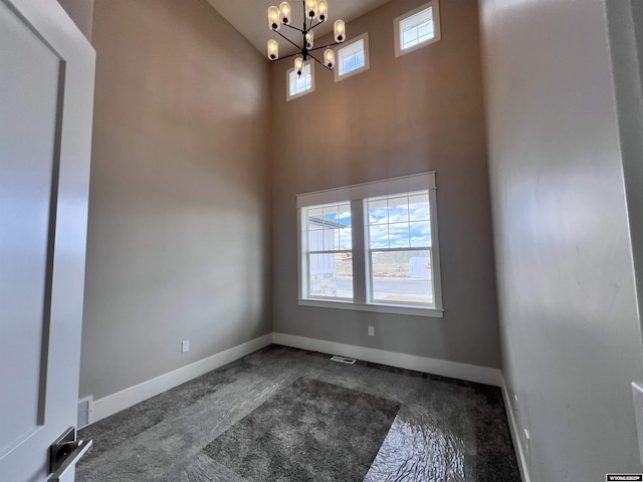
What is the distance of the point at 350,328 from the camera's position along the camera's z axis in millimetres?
3783

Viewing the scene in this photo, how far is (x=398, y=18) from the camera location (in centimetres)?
364

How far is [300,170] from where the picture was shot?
431 cm

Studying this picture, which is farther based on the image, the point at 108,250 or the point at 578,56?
the point at 108,250

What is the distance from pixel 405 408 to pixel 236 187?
335 cm

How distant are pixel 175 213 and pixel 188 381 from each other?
1918 millimetres

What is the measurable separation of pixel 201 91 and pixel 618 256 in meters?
4.17

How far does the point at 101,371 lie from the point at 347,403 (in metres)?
2.24

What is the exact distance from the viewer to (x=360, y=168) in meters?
3.81

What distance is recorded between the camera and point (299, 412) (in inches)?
96.7

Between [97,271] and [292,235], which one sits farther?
[292,235]

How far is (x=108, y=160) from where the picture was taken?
8.46ft

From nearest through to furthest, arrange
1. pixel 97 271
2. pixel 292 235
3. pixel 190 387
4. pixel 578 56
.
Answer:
pixel 578 56 → pixel 97 271 → pixel 190 387 → pixel 292 235

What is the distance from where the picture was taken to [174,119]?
3191 millimetres

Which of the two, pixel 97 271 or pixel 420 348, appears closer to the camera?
pixel 97 271

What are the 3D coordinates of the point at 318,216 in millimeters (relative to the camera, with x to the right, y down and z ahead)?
(-39, -379, 4227)

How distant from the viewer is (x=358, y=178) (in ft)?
12.5

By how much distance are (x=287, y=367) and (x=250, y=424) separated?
1.19 metres

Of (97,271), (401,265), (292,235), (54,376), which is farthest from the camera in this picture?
(292,235)

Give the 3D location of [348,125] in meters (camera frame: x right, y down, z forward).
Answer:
(0.38, -1.67, 3.94)

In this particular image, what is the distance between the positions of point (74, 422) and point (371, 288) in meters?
3.19

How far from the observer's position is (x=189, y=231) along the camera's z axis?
3291 millimetres

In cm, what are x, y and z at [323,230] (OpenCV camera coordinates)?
(2, -16, 418)
